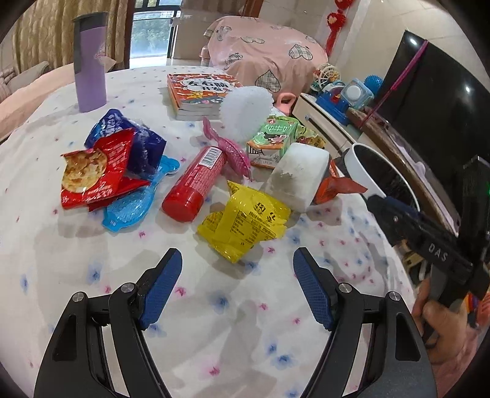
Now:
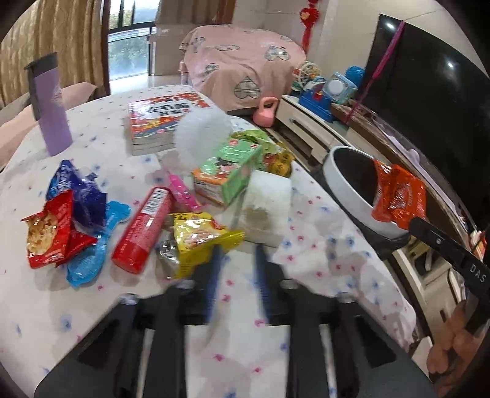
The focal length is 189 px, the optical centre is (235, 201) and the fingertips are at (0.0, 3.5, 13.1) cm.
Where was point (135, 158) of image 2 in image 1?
[179, 122]
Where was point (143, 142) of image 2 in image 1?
[189, 108]
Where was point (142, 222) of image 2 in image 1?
[201, 172]
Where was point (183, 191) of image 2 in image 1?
[239, 151]
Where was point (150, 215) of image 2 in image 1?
[208, 167]
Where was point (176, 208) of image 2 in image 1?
[228, 167]
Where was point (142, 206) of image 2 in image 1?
[198, 159]
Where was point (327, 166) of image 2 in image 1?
[348, 157]
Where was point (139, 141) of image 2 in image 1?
[185, 107]
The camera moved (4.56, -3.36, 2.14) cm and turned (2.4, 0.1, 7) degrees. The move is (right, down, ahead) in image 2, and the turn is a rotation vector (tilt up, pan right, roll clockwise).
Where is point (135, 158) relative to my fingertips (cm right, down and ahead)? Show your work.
Match in image 1: (179, 122)
Lens distortion: too large to triangulate
Depth by eye ≈ 24.0 cm
Right of the camera ≈ -14.4 cm
Down from the camera ≈ -6.1 cm
Offset = (right, down, depth) − fingertips = (-14.4, -6.1, 24.0) − (0.0, 3.5, 13.1) = (-14.4, -9.6, 10.9) cm
If I closed now, would that point be between the fingertips? no
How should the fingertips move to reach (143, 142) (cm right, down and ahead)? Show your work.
Match in image 1: (189, 108)
Lens distortion: too large to triangulate
Depth by eye ≈ 23.6 cm
Right of the camera ≈ -13.1 cm
Down from the camera ≈ -8.4 cm
Offset = (right, down, depth) − fingertips = (-13.1, -8.4, 23.6) − (0.0, 3.5, 13.1) = (-13.1, -11.9, 10.5) cm
If I closed now, would that point be between the fingertips? no
